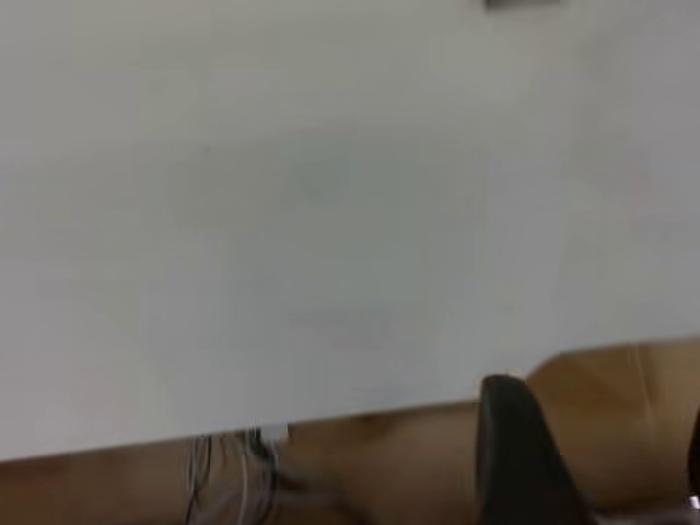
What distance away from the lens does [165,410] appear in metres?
0.46

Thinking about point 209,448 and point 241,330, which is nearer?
point 241,330

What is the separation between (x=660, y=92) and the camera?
19.68 inches

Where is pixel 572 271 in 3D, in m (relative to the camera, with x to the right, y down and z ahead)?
(0.151, 0.001, 0.473)

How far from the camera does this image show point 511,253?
18.80 inches

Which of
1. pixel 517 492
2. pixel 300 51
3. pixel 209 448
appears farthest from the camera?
pixel 209 448

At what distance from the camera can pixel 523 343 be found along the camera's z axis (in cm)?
46.3

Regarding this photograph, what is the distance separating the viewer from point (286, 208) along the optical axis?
19.34 inches

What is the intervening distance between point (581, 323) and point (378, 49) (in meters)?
0.25

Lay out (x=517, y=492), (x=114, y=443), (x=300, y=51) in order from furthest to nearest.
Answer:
(x=300, y=51), (x=114, y=443), (x=517, y=492)

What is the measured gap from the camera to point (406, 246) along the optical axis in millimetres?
482

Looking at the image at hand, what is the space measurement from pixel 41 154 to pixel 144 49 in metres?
0.11

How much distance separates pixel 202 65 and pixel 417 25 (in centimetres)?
16.8

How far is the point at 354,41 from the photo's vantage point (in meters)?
0.52

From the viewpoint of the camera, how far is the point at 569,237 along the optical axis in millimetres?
478

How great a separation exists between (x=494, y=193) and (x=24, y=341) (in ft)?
1.15

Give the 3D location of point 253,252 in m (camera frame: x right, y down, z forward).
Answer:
(-0.076, -0.013, 0.485)

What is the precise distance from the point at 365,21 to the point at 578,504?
0.49 metres

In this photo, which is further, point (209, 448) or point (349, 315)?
point (209, 448)

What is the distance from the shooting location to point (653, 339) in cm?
46.2

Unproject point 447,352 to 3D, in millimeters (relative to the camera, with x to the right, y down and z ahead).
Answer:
(63, 57, 464)

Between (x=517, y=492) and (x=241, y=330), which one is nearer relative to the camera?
(x=517, y=492)

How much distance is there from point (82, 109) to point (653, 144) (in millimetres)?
426
